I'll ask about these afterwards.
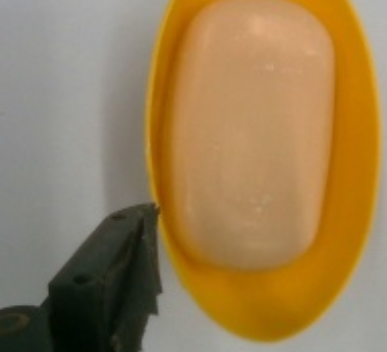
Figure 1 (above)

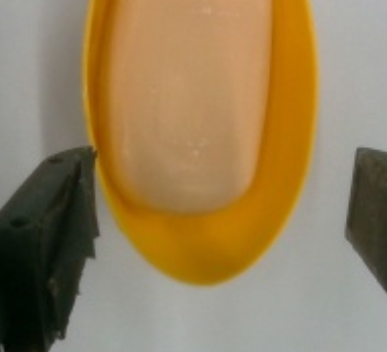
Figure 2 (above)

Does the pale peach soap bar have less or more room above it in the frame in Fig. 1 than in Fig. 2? more
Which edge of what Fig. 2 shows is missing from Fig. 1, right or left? right
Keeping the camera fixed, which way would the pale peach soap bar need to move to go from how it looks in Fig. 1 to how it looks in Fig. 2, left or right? left
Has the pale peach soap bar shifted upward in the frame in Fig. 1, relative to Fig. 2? no
